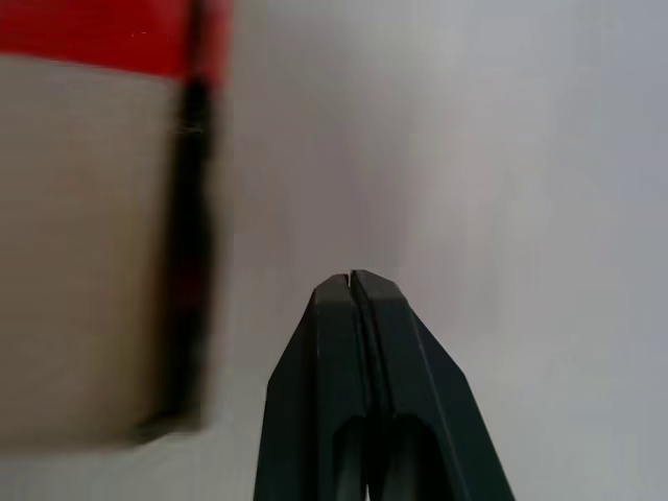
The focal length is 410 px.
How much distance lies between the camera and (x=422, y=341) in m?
0.068

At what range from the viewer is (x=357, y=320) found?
72 mm

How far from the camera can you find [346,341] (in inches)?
2.60

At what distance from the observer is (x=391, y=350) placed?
0.211ft

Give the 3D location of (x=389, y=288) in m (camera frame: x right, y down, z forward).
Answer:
(0.012, 0.008, 0.079)

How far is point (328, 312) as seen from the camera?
7.2 centimetres

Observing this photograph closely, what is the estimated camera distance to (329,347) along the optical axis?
6.5 cm

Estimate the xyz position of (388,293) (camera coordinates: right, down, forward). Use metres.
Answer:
(0.012, 0.008, 0.077)

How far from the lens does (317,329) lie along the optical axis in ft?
0.226

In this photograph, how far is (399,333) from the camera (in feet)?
0.222

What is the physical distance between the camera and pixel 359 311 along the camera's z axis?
75mm

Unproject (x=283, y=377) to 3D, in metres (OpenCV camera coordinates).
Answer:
(-0.007, 0.020, 0.064)
